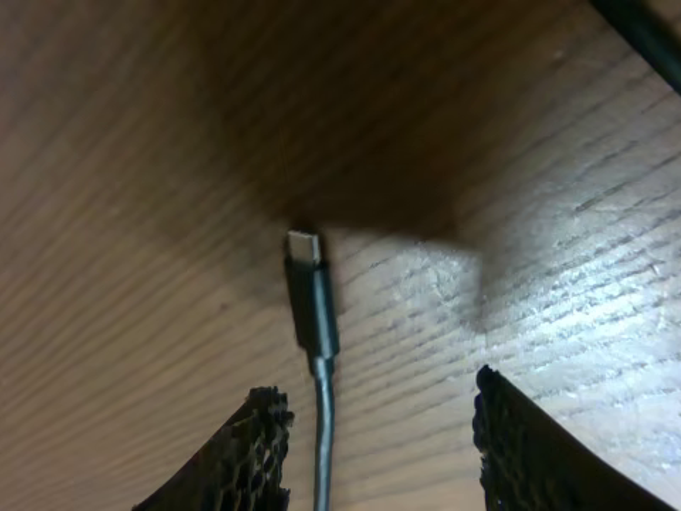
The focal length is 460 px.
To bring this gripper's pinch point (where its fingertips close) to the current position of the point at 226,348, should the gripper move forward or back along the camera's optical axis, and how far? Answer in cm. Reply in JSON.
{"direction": "forward", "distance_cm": 3.0}

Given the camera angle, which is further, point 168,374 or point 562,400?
point 168,374

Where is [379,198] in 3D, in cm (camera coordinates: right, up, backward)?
(0.8, 1.2, -9.5)

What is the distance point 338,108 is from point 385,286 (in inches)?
1.59

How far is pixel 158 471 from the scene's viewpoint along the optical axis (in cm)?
16.1

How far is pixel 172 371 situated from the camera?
134 millimetres

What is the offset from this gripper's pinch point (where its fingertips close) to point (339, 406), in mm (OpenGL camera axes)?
(-5, -7, -33)

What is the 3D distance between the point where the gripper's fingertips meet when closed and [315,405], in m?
0.037

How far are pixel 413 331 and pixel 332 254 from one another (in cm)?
2.7

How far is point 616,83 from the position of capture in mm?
75

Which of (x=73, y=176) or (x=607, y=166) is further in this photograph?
(x=73, y=176)

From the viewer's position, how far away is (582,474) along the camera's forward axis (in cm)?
5.8

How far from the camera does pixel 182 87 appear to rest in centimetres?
9.2

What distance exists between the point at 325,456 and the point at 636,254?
98 mm

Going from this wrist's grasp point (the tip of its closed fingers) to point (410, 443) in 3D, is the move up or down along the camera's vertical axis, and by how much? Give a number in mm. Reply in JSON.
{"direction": "down", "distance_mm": 19}

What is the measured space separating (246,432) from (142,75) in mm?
71

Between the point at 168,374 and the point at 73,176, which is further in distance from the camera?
the point at 168,374

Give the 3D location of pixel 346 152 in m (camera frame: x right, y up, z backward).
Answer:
(0.001, 0.020, -0.091)

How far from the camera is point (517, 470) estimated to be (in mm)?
72

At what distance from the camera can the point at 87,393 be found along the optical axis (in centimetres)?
14.7

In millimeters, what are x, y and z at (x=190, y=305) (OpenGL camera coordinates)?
(-38, -13, -120)

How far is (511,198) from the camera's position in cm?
8.9

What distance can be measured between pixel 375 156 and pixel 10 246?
0.326ft

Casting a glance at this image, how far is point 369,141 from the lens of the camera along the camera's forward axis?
89 millimetres

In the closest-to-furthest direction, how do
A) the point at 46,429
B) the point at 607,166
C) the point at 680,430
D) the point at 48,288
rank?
the point at 607,166 < the point at 680,430 < the point at 48,288 < the point at 46,429

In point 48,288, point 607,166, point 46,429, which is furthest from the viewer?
point 46,429
